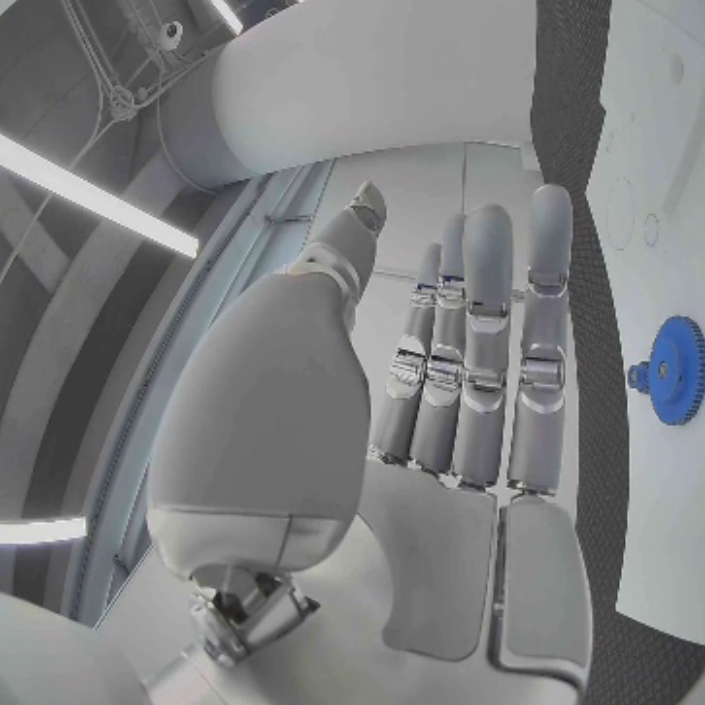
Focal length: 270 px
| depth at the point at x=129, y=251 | 1418 mm. |
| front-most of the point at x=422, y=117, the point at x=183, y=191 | The point at x=422, y=117. |
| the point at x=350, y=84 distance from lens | 951 mm. |
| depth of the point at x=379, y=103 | 999 mm. |
